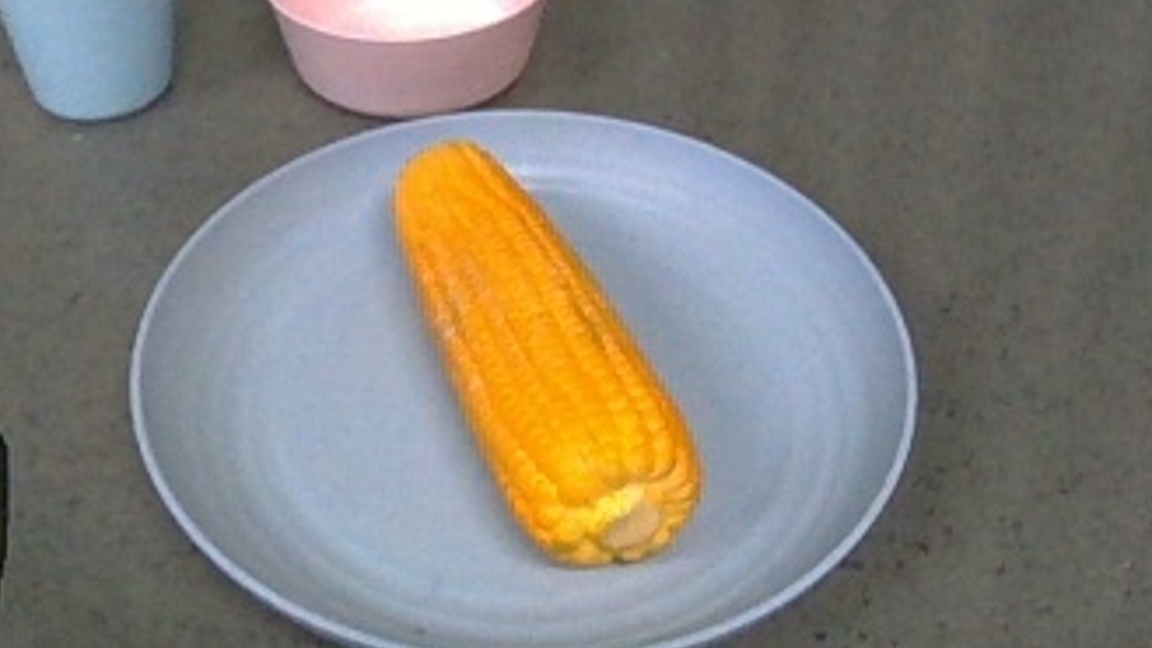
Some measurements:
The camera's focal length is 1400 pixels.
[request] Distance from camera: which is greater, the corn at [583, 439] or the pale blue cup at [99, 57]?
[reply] The pale blue cup.
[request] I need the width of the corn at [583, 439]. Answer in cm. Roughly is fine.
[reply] 5 cm.
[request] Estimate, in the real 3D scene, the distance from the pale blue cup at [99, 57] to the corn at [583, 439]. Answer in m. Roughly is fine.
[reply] 0.27 m.
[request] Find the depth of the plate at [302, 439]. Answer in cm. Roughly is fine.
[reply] 40 cm.
